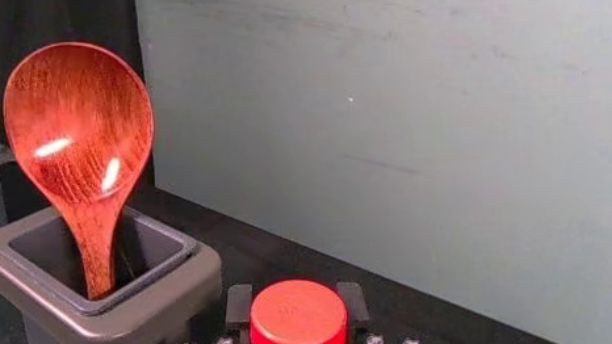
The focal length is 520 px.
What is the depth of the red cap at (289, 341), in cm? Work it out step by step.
True size: about 2.5 cm
Opposite edges: (251, 341), (344, 341)
Apparent size = 344 - 251 = 93 px
Depth = focal length * true size / apparent size = 520 * 2.5 / 93 = 14.0 cm
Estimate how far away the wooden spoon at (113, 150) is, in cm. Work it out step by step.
True size: about 5.3 cm
Opposite edges: (40, 189), (153, 129)
Apparent size = sqrt((153 - 40)^2 + (189 - 129)^2) = 128 px
Depth = focal length * true size / apparent size = 520 * 5.3 / 128 = 21.5 cm
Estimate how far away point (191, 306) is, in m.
0.184
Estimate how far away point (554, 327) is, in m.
0.668
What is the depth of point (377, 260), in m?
0.799
